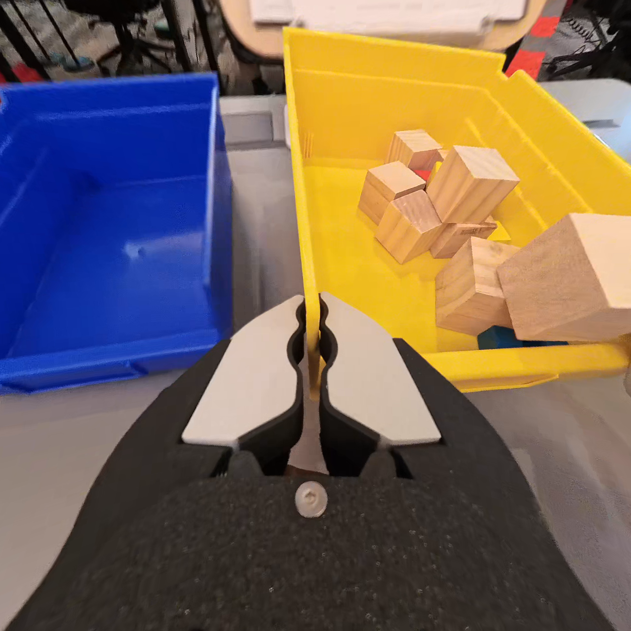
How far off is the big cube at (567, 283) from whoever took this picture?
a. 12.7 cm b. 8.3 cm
a
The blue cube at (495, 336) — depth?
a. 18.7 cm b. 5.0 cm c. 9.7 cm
a
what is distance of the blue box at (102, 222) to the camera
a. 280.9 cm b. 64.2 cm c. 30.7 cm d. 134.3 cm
c
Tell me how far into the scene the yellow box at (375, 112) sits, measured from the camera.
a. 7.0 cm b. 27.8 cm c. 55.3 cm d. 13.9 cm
b
